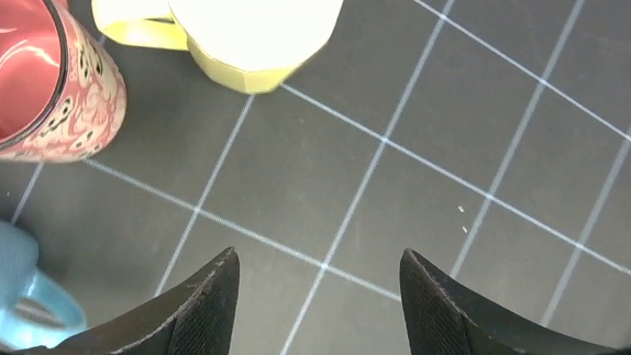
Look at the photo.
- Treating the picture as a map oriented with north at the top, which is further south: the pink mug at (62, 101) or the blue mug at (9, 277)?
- The blue mug.
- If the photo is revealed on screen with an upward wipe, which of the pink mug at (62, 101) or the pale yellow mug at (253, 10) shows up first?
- The pink mug.
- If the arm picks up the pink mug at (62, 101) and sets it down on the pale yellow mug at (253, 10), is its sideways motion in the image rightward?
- Yes.
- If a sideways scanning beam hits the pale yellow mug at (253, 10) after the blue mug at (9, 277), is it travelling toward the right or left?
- Right.
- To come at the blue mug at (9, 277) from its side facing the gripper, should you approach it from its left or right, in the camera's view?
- Right.
